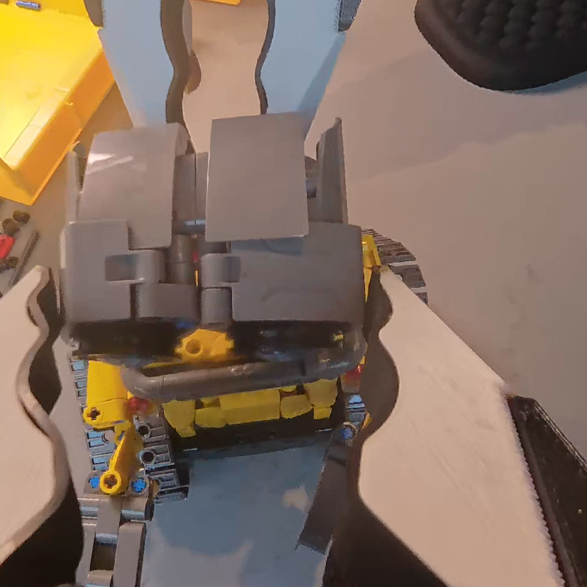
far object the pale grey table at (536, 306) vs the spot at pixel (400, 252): pale grey table at (536, 306)
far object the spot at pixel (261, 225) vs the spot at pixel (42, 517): spot at pixel (261, 225)
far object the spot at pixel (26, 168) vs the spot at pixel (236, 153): spot at pixel (26, 168)
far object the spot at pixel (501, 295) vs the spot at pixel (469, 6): spot at pixel (469, 6)
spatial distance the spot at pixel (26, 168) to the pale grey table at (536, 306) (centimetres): 31.3
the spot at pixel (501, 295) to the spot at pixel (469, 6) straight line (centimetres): 22.3
